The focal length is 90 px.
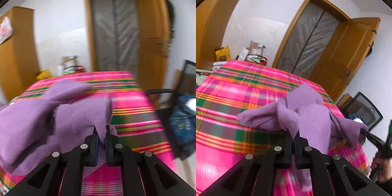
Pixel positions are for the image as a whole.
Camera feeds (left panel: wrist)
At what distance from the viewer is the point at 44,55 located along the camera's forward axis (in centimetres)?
130.8

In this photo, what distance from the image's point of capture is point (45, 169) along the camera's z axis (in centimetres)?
4.7

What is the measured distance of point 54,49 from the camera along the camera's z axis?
1.27 meters

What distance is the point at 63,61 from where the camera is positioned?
1314 mm

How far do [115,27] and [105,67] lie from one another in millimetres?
797

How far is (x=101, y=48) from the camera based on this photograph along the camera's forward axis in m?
1.49

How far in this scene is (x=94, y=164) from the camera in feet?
0.20

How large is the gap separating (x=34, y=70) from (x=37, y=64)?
0.14 m

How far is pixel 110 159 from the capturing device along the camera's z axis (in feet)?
0.20

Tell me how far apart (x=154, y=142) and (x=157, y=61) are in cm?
101.9

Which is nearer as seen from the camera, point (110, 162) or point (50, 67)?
point (110, 162)

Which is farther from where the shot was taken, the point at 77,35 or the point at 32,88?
the point at 77,35

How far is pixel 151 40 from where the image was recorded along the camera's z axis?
87.4 centimetres

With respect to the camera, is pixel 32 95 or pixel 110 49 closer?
pixel 32 95

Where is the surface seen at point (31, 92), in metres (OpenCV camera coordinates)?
(-0.457, -0.045, 0.520)

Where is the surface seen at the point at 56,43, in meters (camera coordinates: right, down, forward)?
(-0.679, -0.891, 1.207)

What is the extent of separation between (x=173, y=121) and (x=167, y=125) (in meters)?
0.06
